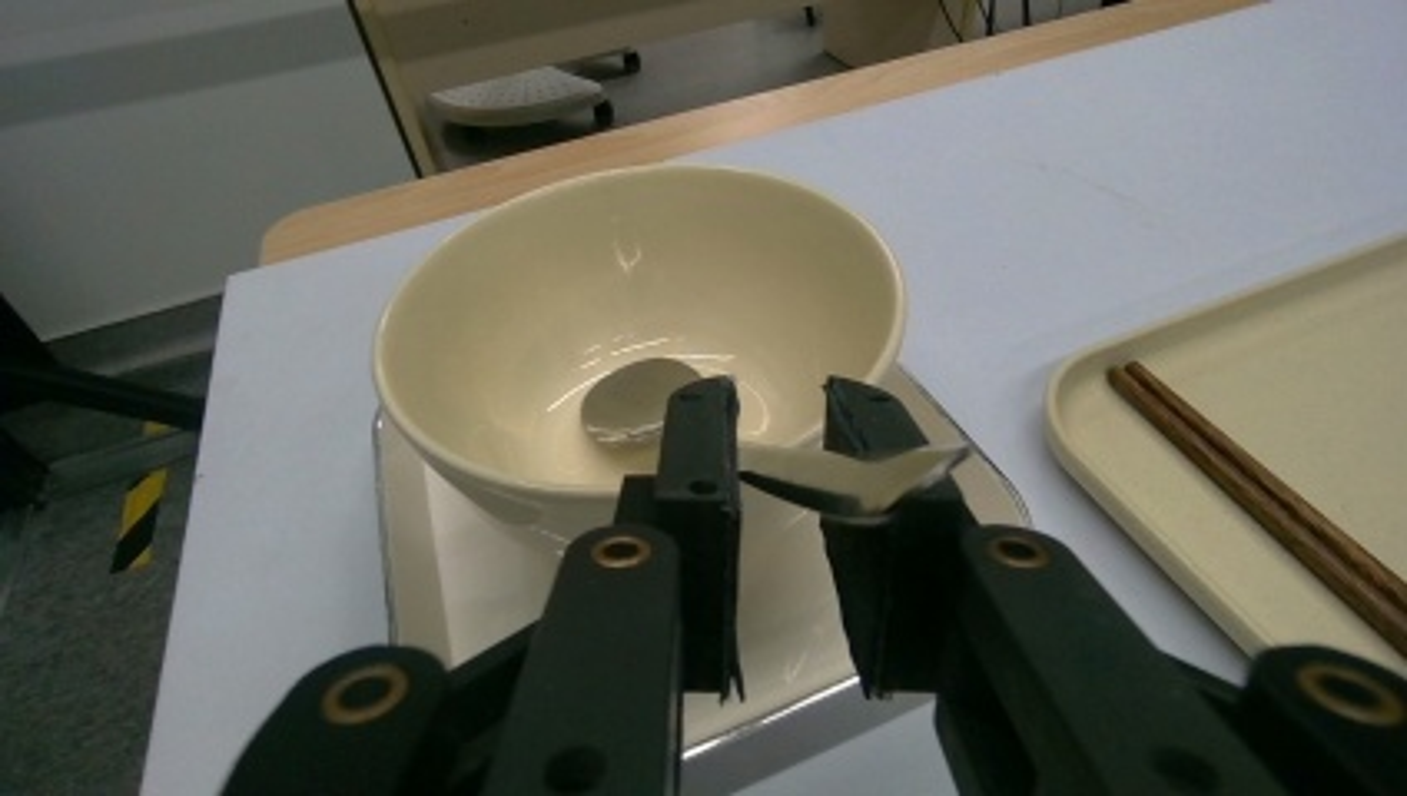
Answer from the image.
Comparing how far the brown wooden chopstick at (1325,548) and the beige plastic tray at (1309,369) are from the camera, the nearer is the brown wooden chopstick.
